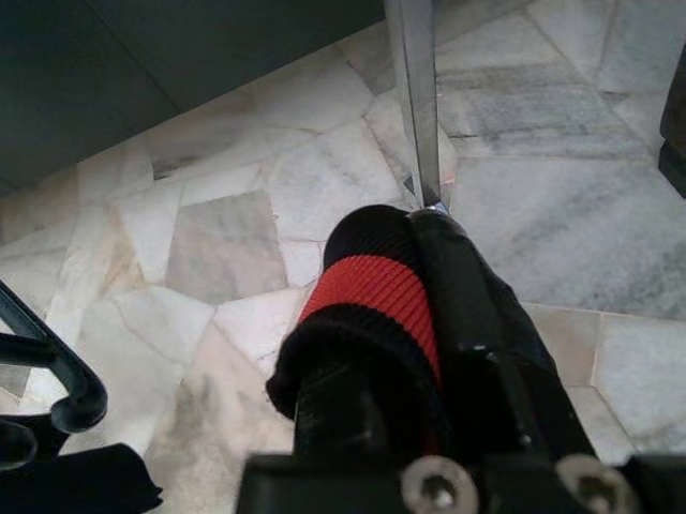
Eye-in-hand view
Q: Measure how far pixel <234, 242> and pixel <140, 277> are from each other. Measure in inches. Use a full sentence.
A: The estimated distance from pixel <140, 277> to pixel <234, 242> is 9.3 in.
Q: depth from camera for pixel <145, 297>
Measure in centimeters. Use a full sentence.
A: Pixel <145, 297> sits 95.5 cm from the camera.
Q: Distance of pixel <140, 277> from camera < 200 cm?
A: yes
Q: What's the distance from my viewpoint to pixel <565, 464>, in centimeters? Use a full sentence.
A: The estimated depth of pixel <565, 464> from the camera is 5.9 cm.
